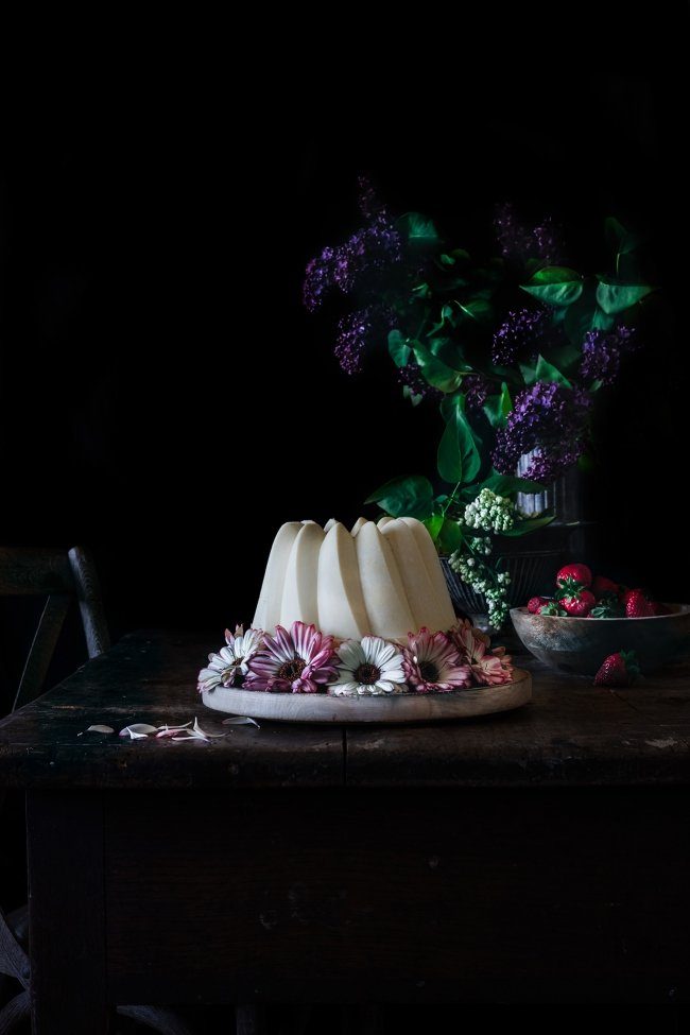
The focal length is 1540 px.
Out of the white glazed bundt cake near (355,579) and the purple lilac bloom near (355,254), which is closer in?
the white glazed bundt cake
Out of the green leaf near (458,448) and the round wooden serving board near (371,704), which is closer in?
the round wooden serving board
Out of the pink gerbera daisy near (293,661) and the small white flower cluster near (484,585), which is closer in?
the pink gerbera daisy
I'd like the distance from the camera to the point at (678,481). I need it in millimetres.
about 2139 millimetres
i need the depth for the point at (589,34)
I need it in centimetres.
about 211.0 centimetres
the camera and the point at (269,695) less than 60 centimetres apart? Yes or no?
no
